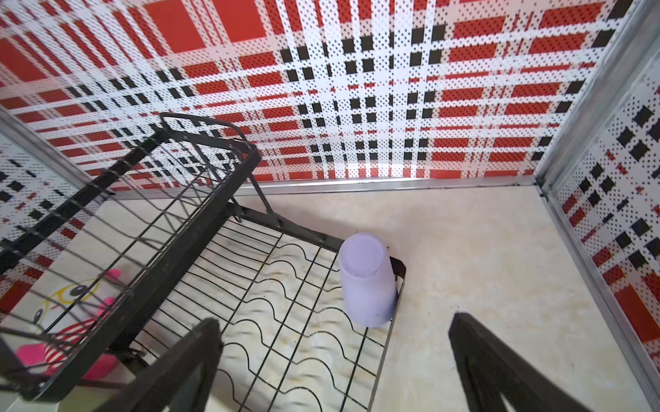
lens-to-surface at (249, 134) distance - 0.565 meters.
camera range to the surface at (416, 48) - 0.381 meters.
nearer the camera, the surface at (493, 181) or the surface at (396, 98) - The surface at (396, 98).
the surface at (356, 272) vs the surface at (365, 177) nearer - The surface at (356, 272).
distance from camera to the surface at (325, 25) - 0.374 meters.
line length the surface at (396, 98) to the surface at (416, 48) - 0.087 meters.
